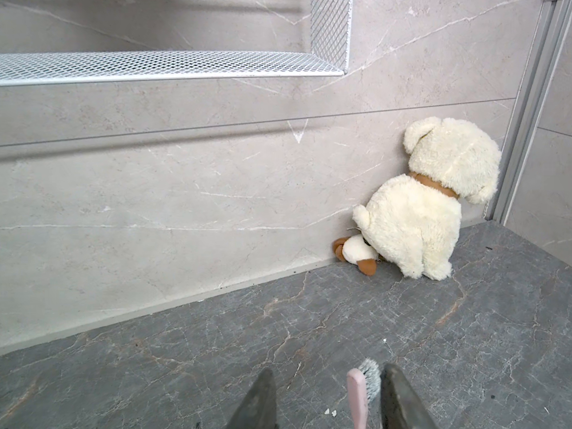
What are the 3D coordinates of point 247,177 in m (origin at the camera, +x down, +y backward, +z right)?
(-0.049, -0.438, -0.050)

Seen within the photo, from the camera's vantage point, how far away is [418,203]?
1.360ft

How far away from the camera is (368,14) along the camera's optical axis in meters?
0.387

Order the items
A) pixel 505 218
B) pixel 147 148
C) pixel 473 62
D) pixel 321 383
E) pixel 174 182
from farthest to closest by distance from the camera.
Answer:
pixel 505 218, pixel 473 62, pixel 174 182, pixel 147 148, pixel 321 383

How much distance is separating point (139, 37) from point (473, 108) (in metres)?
0.511

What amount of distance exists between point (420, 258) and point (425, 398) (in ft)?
0.578

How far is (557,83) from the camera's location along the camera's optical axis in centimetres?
46.6

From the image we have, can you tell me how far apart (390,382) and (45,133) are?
1.364 feet

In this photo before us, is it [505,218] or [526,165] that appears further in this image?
[505,218]

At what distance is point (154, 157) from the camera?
39.7cm

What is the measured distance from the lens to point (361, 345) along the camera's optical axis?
0.362m

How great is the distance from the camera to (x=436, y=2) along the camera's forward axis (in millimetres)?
403

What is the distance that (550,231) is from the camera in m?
0.518

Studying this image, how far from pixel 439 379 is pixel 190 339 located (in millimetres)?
305

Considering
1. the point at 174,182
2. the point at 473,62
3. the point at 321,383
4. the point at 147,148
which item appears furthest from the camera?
the point at 473,62

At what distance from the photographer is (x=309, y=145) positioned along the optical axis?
44.3cm

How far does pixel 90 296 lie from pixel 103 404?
156mm

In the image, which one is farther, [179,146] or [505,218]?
[505,218]

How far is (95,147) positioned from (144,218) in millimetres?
95

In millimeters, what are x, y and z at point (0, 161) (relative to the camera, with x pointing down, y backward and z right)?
(-51, -361, -294)

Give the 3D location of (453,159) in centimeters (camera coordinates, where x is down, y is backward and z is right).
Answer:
(-7.4, -40.2, 24.2)

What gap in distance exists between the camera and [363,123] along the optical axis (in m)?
0.451

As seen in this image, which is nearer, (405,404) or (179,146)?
(405,404)
